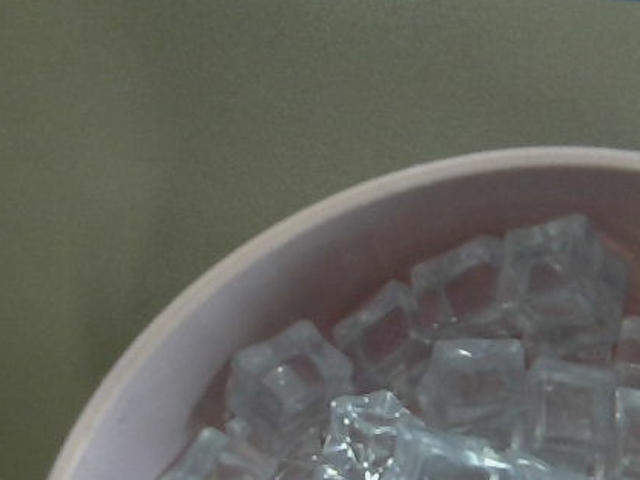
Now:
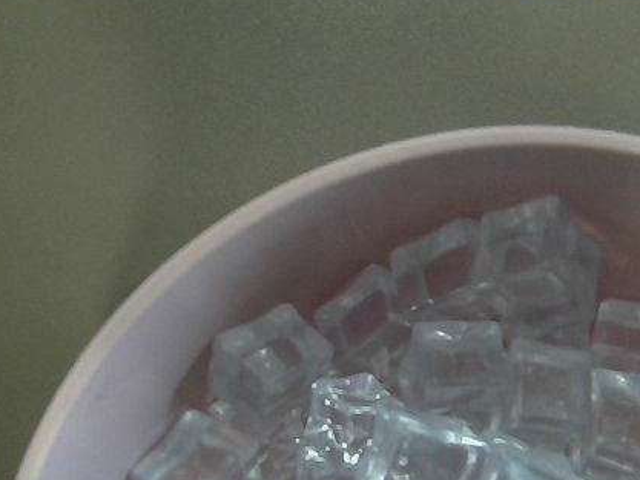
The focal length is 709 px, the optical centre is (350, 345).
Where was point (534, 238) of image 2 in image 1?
[560, 257]
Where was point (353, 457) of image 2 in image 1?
[374, 477]
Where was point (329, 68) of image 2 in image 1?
[345, 79]
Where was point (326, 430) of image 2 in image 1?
[345, 448]
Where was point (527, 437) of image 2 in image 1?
[549, 457]
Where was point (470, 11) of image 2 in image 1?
[488, 22]
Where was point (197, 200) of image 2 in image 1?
[212, 212]
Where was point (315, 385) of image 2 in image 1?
[334, 403]
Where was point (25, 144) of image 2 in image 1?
[38, 156]
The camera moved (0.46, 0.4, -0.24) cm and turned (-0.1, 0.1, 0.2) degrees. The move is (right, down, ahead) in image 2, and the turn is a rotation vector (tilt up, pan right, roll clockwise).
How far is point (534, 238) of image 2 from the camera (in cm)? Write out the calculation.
Match in image 1: (560, 257)
Lens distortion: small
With the camera's turn undone = (560, 257) rotated by (0.1, -0.1, -0.2) degrees = (558, 255)
Parallax in x = 558 − 534 = 24 px
Pixels from centre = 558 − 350 = 208 px
Depth = (focal length × move right − pixels from centre × move ahead) / parallax = (709 × 0.46 − 208 × (-0.24)) / 24 = (326.14 − (-49.92)) / 24 = 376.06 / 24 = 15.7 cm
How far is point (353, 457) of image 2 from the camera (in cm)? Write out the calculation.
Match in image 1: (374, 477)
Lens distortion: small
With the camera's turn undone = (374, 477) rotated by (0.1, -0.1, -0.2) degrees = (373, 476)
Parallax in x = 373 − 353 = 20 px
Pixels from centre = 373 − 350 = 23 px
Depth = (focal length × move right − pixels from centre × move ahead) / parallax = (709 × 0.46 − 23 × (-0.24)) / 20 = (326.14 − (-5.52)) / 20 = 331.66 / 20 = 16.6 cm
